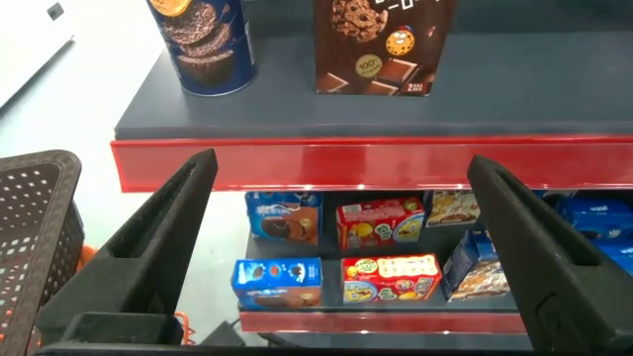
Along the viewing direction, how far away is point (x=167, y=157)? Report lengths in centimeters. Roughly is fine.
23 cm
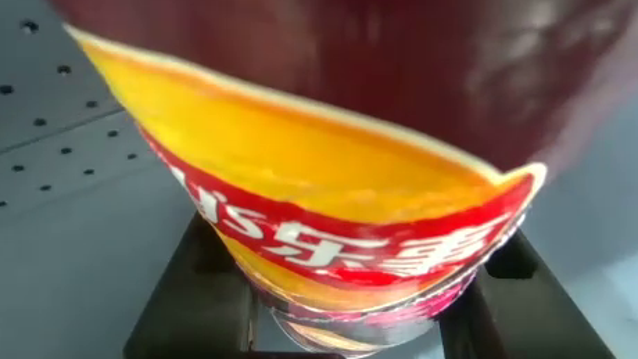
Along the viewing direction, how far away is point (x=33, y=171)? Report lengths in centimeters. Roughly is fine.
23 cm
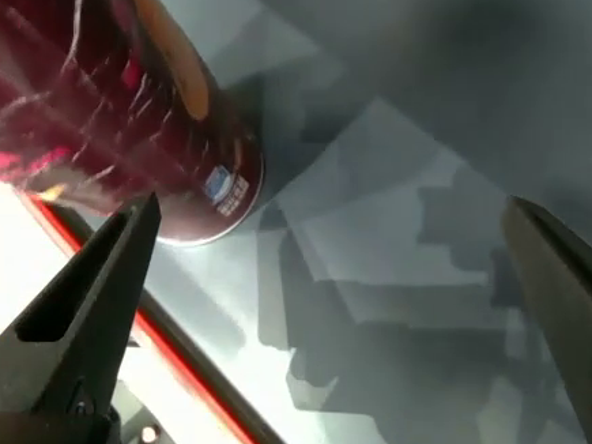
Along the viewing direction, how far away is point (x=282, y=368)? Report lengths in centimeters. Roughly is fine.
20 cm
